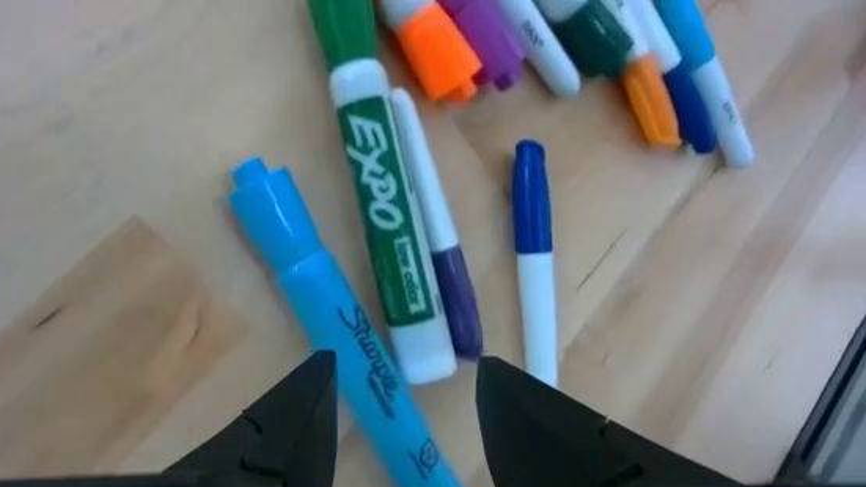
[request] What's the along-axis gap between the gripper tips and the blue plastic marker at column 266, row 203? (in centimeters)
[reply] 3.2 cm from the fingertips.
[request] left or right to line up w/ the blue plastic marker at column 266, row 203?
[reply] For the blue plastic marker at column 266, row 203, it's left.
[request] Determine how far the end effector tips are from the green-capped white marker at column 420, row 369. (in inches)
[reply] Around 1.5 in to the green-capped white marker at column 420, row 369.
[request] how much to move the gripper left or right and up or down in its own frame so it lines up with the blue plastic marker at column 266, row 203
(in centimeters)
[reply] In the gripper frame, pointing the fingers straight at the blue plastic marker at column 266, row 203 calls for a shift of 3.6 cm to the left and 3.1 cm up.
